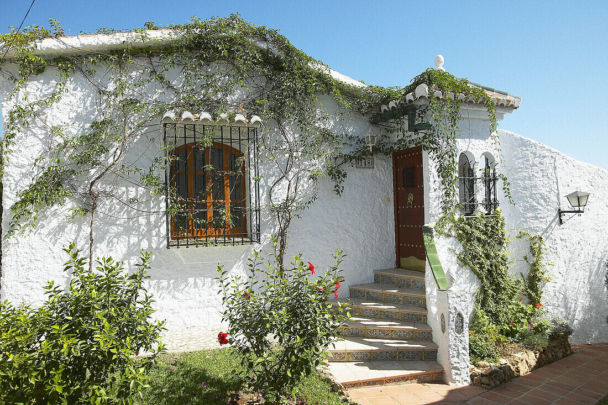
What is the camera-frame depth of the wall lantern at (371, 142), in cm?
733.2
